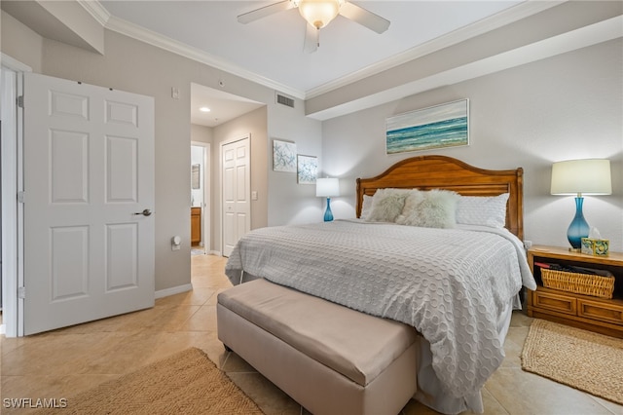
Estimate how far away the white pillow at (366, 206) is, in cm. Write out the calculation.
Opposite edges: (368, 195), (364, 219)
Physical size: about 33.9 cm
Size in pixels = sqrt((368 - 364)^2 + (219 - 195)^2) = 24 px
Focal length: about 260 px
Distance = focal length * physical size / size in pixels = 260 * 33.9 / 24 = 367.2 cm
